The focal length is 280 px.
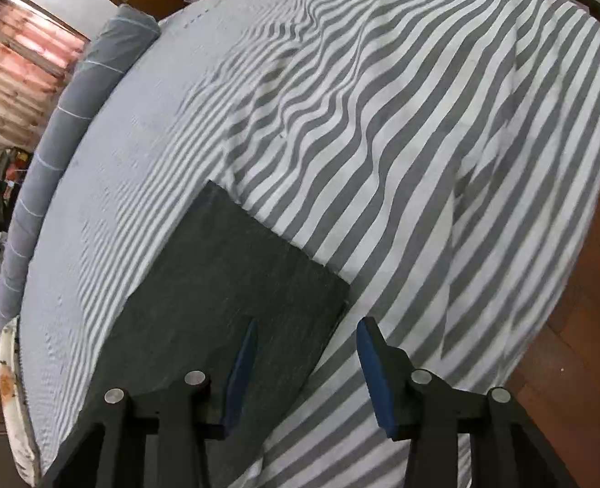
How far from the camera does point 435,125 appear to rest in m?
0.135

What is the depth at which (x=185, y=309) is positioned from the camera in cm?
18.5

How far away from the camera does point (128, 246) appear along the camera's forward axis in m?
0.254

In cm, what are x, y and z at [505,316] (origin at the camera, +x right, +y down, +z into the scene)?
(9.5, 3.3, 10.2)

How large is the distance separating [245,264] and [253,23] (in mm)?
352

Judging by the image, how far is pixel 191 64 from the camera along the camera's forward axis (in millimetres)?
352

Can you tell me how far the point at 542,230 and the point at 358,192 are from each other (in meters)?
0.104

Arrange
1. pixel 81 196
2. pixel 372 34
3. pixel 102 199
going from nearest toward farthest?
1. pixel 372 34
2. pixel 102 199
3. pixel 81 196

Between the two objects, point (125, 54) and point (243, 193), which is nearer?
point (243, 193)

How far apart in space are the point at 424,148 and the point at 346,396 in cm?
13.8

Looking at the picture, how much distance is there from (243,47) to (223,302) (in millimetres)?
298

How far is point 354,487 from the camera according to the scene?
0.109m

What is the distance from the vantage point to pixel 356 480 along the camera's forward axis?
111 millimetres

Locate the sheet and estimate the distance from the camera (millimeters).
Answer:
(397,147), 142 millimeters

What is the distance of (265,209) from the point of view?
7.06 inches

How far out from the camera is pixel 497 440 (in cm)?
4.0

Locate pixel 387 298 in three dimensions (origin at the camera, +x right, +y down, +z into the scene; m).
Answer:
(0.042, 0.026, 0.130)

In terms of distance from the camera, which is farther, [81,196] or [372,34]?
[81,196]
